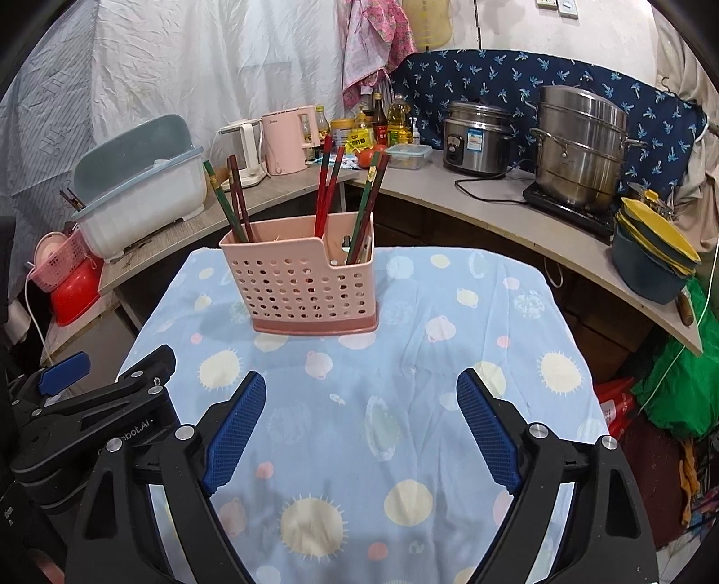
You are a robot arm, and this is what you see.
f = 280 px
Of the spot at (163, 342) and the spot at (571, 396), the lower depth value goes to the spot at (571, 396).
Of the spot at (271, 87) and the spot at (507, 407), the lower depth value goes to the spot at (507, 407).
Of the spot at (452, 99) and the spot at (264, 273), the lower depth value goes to the spot at (264, 273).
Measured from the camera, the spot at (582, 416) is 0.227 m away.
